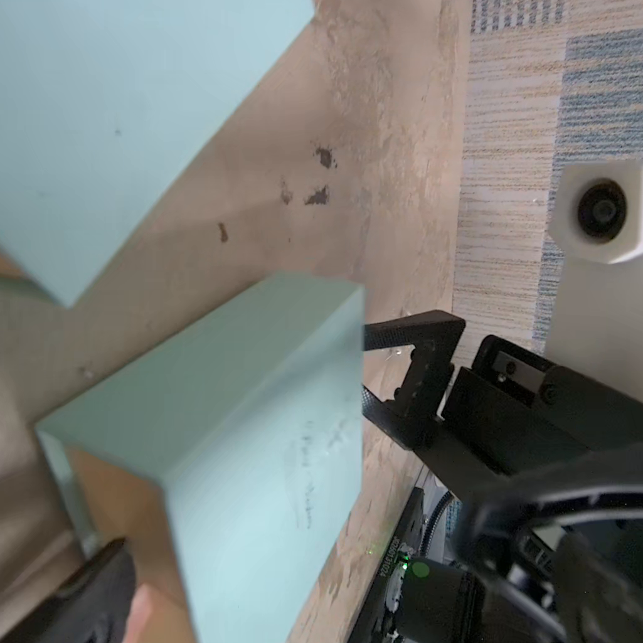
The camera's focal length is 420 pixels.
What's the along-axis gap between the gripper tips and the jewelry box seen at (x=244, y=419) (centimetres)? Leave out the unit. 1.0
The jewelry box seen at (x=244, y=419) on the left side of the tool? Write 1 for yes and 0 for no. 1
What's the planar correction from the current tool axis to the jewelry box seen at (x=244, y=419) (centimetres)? 2.2 left, 2.7 up
